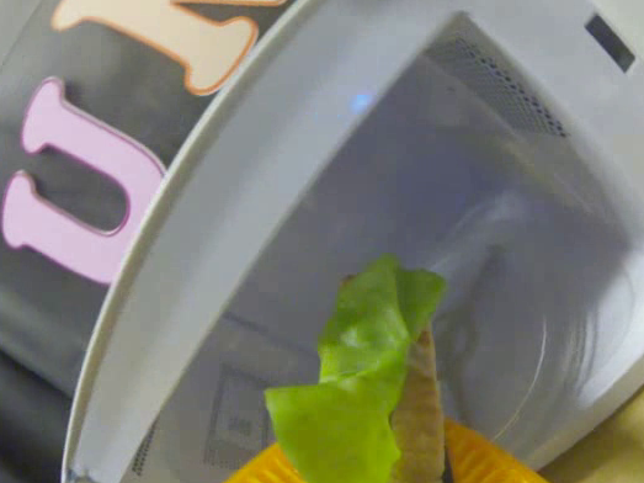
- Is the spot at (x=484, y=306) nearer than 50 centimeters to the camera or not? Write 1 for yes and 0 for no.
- 1
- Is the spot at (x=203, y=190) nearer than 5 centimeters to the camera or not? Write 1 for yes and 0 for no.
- 0
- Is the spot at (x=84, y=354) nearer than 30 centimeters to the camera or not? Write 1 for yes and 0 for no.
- 0
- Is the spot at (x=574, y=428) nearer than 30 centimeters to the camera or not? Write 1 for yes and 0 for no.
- 1
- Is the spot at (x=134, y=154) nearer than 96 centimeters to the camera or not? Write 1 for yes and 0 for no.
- 1
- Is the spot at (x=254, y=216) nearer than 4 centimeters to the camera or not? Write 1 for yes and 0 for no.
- 0
